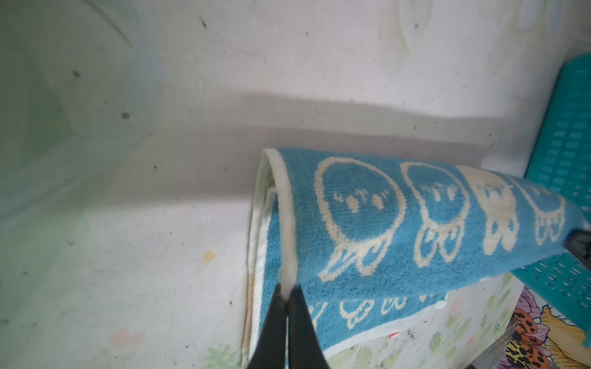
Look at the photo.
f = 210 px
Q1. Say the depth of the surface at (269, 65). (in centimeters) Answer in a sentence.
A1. Along the camera's viewing axis, the surface at (269, 65) is 10.8 centimeters out.

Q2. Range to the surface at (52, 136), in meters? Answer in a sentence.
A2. In camera coordinates, the surface at (52, 136) has a depth of 0.081 meters.

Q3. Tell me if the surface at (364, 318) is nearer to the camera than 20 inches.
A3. yes

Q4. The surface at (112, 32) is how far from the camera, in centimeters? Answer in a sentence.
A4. In this image, the depth of the surface at (112, 32) is roughly 8.0 centimeters.

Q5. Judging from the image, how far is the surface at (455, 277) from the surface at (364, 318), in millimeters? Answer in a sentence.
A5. The vector from the surface at (455, 277) to the surface at (364, 318) has a length of 93 millimeters.

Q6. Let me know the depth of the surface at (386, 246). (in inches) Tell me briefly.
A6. The surface at (386, 246) sits 4.2 inches from the camera.

